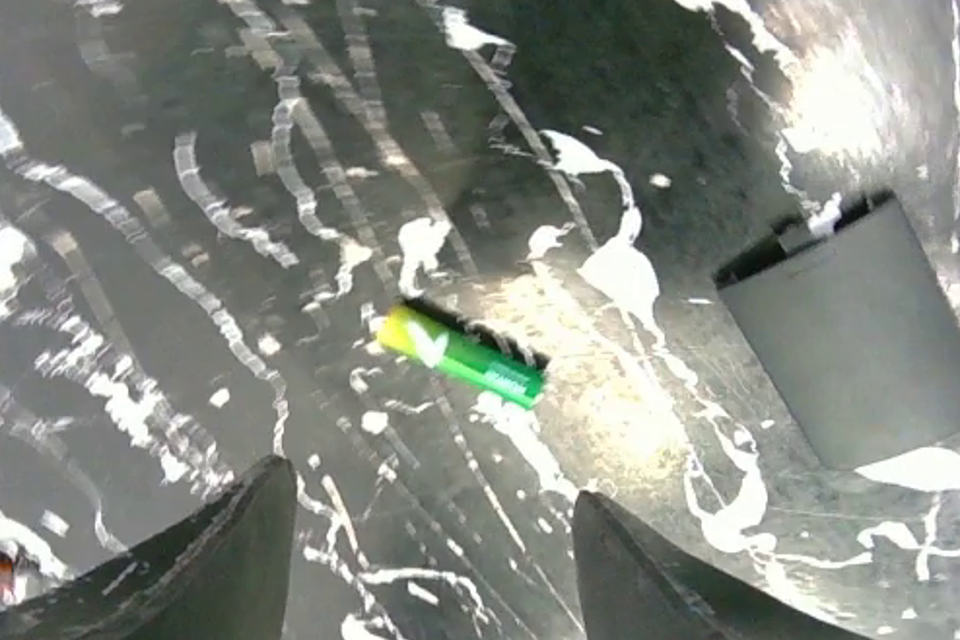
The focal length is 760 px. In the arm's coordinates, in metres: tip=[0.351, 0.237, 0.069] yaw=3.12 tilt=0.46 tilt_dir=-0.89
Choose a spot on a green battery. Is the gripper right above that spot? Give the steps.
Green battery: at (451, 351)
Spot straight below the gripper: (492, 399)
Error right in the picture ≈ -0.010 m
Error up in the picture ≈ 0.012 m
Picture right, in the arm's axes = (cos(yaw), sin(yaw)) = (cos(3.12), sin(3.12)) = (-1.000, 0.022)
Picture up, in the arm's axes = (-sin(yaw), cos(yaw)) = (-0.022, -1.000)
Move = error right × picture right + error up × picture up = -0.010 × (-1.000, 0.022) + 0.012 × (-0.022, -1.000) = (0.010, -0.012) m
Target = tip + move = (0.351, 0.237) + (0.010, -0.012) = (0.361, 0.225) m
Distance to move = √(0.010² + (-0.012)²) = 0.016 m
Lined up (within 0.02 m)? 0.016 < 0.02, so yes
